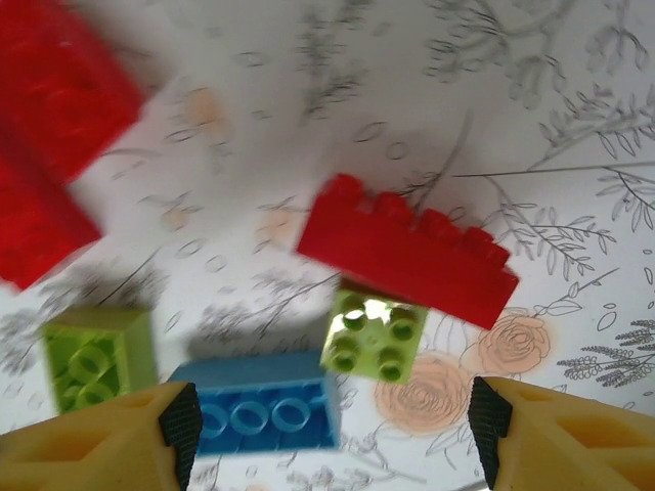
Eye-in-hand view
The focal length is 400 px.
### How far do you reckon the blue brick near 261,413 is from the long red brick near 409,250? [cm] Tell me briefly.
I get 8.5 centimeters.

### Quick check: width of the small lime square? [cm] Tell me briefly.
About 3.1 centimeters, judging by the image.

